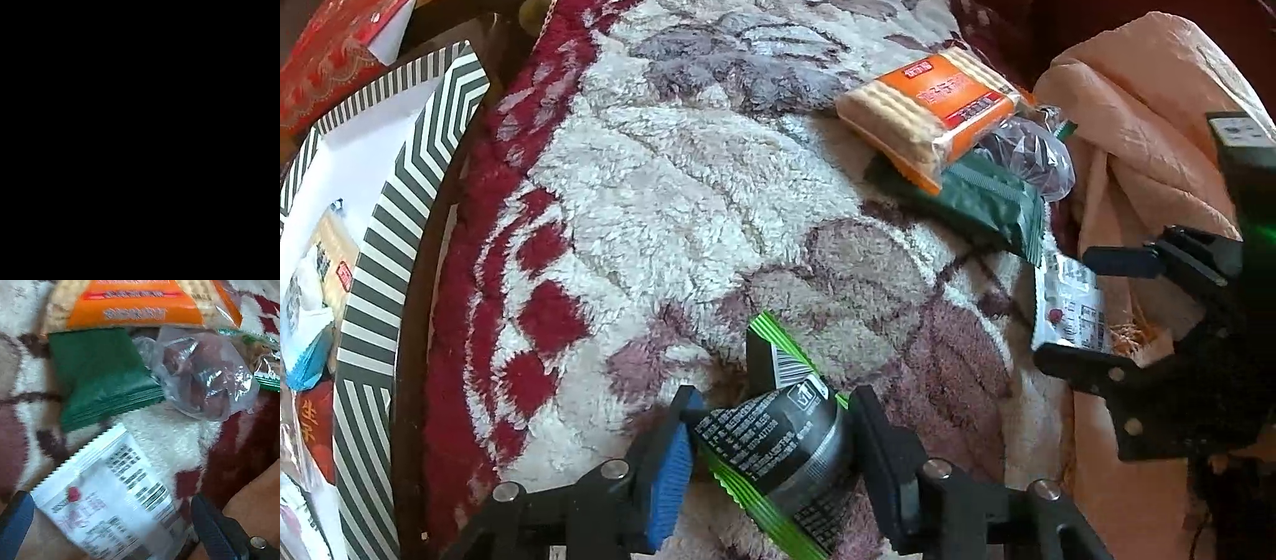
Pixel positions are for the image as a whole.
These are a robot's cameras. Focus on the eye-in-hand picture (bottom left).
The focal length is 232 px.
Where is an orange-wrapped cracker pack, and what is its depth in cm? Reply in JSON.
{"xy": [141, 298], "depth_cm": 11.5}
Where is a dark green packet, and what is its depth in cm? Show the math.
Location: (103, 373)
Edge pixels: (59, 384), (149, 370)
Apparent size = sqrt((149 - 59)**2 + (384 - 370)**2) = 91 px
Actual size ~ 4.8 cm
Depth = focal length * actual size / apparent size = 232 * 4.8 / 91 = 12.2 cm
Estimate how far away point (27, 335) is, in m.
0.151
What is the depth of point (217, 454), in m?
0.140
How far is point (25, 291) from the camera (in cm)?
16.3
